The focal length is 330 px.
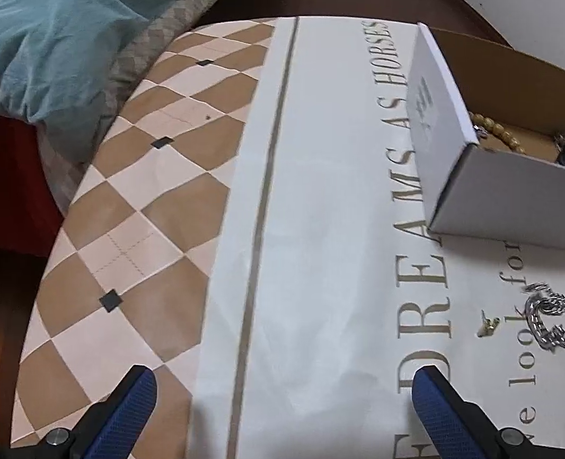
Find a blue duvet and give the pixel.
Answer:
(31, 37)

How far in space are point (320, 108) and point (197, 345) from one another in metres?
0.182

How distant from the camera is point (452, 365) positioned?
0.132 meters

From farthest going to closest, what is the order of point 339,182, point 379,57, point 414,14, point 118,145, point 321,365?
point 414,14, point 379,57, point 118,145, point 339,182, point 321,365

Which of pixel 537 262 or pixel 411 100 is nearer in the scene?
pixel 537 262

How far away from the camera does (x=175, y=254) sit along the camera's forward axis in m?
0.177

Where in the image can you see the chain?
(550, 318)

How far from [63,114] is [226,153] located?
186 mm

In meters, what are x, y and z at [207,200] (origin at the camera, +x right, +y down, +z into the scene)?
(-0.045, -0.018, 0.194)

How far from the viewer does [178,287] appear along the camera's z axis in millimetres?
166

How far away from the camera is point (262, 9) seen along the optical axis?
54.63 inches

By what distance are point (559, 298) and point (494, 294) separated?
5.3 centimetres

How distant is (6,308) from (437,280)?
3.426ft

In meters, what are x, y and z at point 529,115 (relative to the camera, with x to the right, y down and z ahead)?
(0.199, -0.102, 0.198)

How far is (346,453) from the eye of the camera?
0.382 feet

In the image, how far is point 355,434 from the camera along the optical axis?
120 millimetres

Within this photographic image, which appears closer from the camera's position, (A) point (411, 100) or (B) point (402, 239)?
(B) point (402, 239)

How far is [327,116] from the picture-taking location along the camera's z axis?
0.738ft

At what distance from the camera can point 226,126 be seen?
0.229 meters
